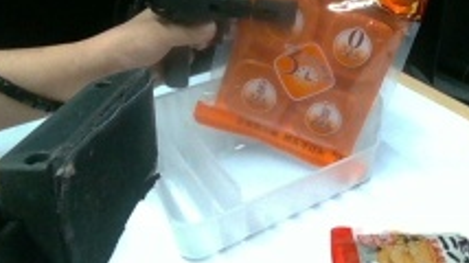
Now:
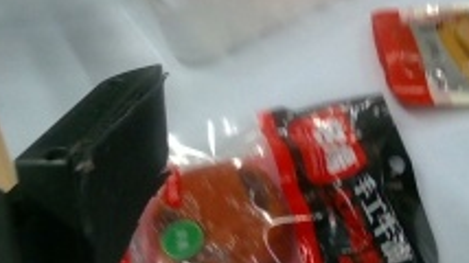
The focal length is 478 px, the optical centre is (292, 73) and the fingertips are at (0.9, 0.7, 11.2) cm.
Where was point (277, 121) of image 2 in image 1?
out of view
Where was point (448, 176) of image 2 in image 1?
out of view
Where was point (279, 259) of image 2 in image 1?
out of view
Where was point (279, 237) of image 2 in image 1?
out of view
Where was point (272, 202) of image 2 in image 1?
out of view
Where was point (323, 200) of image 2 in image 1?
out of view
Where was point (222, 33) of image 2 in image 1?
[218, 239]
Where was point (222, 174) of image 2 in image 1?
out of view
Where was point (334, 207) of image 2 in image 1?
out of view
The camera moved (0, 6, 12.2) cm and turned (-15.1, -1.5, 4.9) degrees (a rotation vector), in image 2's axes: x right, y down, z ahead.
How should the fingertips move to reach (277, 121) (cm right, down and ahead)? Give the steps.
Match in image 1: out of view, so can't triangulate
Depth by eye ≈ 25.8 cm
Right of the camera = (x - centre x) · depth / focal length = (277 - 292) · 25.8 / 478 = -0.8 cm
Down from the camera = (y - centre y) · depth / focal length = (121 - 73) · 25.8 / 478 = 2.6 cm
Offset = (right, down, depth) - fingertips = (-0.8, 2.6, 25.8) - (0.9, 0.7, 11.2) = (-1.7, 1.9, 14.6) cm
Between the fingers? no
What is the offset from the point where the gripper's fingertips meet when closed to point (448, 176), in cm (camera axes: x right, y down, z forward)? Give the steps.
Match in image 1: out of view, so can't triangulate
Depth by eye ≈ 23.8 cm
Right of the camera = (x - centre x) · depth / focal length = (448 - 292) · 23.8 / 478 = 7.8 cm
Down from the camera = (y - centre y) · depth / focal length = (176 - 73) · 23.8 / 478 = 5.1 cm
Offset = (right, down, depth) - fingertips = (7.8, 5.1, 23.8) - (0.9, 0.7, 11.2) = (6.9, 4.4, 12.6) cm
Between the fingers? no
